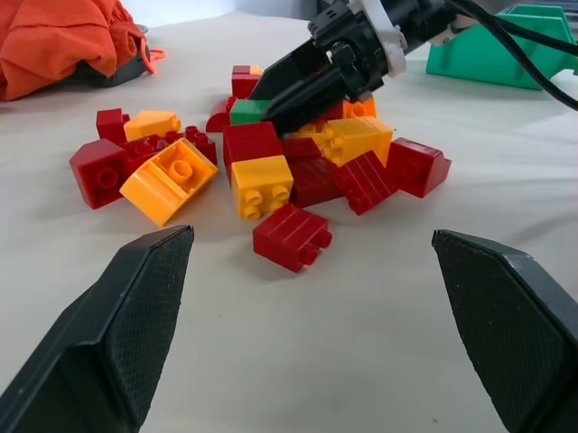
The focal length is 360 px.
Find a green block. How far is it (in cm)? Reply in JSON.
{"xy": [246, 112], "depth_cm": 27.2}
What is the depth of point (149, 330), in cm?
7.0
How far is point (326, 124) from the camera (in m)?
0.273
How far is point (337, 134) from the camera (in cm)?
26.1
